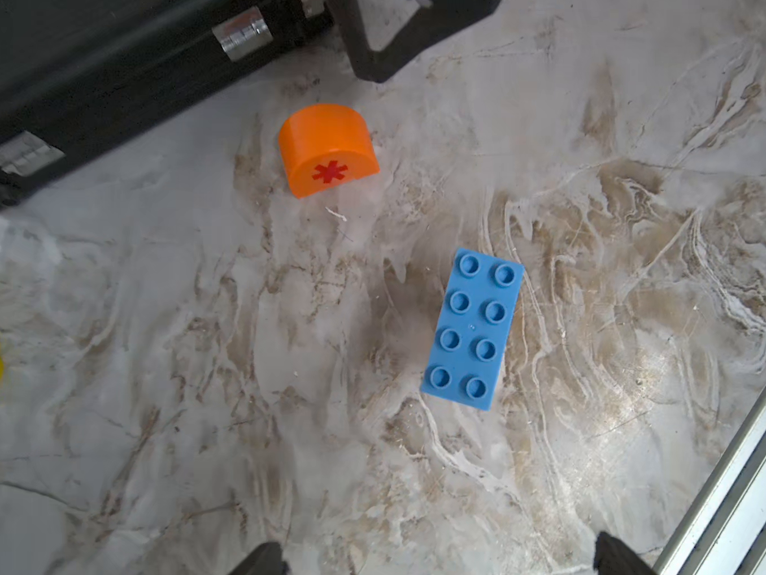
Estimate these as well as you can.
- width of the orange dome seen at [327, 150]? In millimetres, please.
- 59mm.
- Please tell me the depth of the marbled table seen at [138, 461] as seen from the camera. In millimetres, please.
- 265mm.
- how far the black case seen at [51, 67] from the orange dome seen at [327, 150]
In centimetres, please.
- 16.1cm.
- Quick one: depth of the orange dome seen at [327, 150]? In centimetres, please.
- 24.1cm.
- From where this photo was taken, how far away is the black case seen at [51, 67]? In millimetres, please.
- 223mm.
